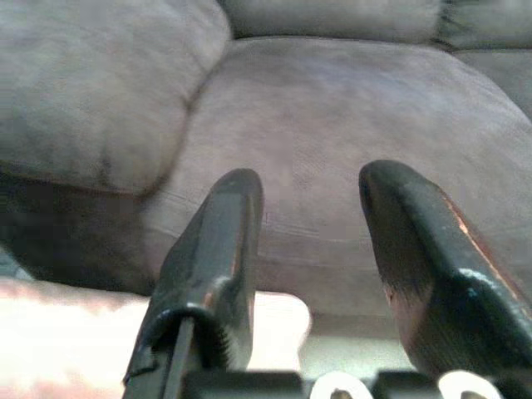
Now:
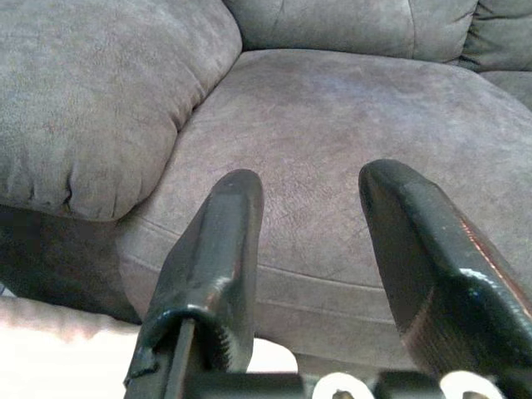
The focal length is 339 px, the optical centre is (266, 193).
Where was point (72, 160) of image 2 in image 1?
[109, 136]
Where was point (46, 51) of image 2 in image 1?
[76, 42]
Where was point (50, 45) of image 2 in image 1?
[78, 36]
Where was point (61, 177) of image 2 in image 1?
[100, 152]
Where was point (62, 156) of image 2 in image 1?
[100, 133]
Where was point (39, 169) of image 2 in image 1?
[80, 145]
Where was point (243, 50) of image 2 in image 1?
[234, 38]
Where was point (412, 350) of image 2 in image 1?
on the gripper
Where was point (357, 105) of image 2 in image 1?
[345, 84]
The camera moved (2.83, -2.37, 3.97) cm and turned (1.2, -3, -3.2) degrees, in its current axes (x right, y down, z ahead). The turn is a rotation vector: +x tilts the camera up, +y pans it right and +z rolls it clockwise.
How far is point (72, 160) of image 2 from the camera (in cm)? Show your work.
Same point in image 1: (109, 136)
Lens distortion: small
Without the rotation = (109, 136) rotated by (-1.2, 3, 3.2) degrees = (134, 136)
Parallax in x = 134 − 72 = 62 px
Pixels from centre = 134 − 266 = -132 px
Depth = (focal length × move right − pixels from centre × move ahead) / parallax = (339 × 2.83 − (-132) × 3.97) / 62 = (959.37 − (-524.04)) / 62 = 1483.41 / 62 = 23.9 cm
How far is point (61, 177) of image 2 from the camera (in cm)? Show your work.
Same point in image 1: (100, 152)
Lens distortion: small
Without the rotation = (100, 152) rotated by (-1.2, 3, 3.2) degrees = (124, 152)
Parallax in x = 124 − 61 = 63 px
Pixels from centre = 124 − 266 = -142 px
Depth = (focal length × move right − pixels from centre × move ahead) / parallax = (339 × 2.83 − (-142) × 3.97) / 63 = (959.37 − (-563.74)) / 63 = 1523.11 / 63 = 24.2 cm
